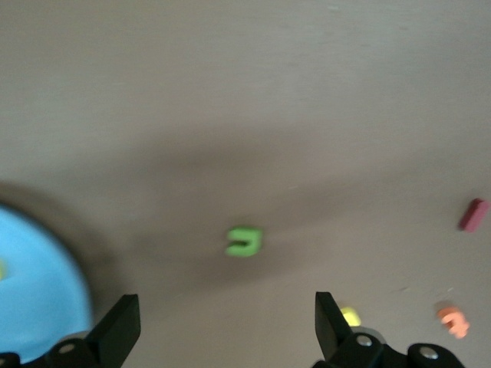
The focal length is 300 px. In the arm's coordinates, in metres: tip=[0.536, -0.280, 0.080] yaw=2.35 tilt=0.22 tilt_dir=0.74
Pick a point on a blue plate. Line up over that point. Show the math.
Blue plate: at (44, 299)
Going straight down, the gripper lands at: (235, 231)
Error right in the picture ≈ -0.170 m
Error up in the picture ≈ -0.058 m
Picture right, in the arm's axes = (cos(yaw), sin(yaw)) = (cos(2.35), sin(2.35)) = (-0.703, 0.711)
Picture up, in the arm's axes = (-sin(yaw), cos(yaw)) = (-0.711, -0.703)
Move = error right · picture right + error up · picture up = -0.170 · (-0.703, 0.711) + (-0.058) · (-0.711, -0.703) = (0.161, -0.080) m
New position = tip + move = (0.536, -0.280) + (0.161, -0.080) = (0.697, -0.360) m
Length of the move = √(0.161² + (-0.080)²) = 0.180 m
Lined up to begin with (within 0.02 m)? 0.180 ≥ 0.02, so no
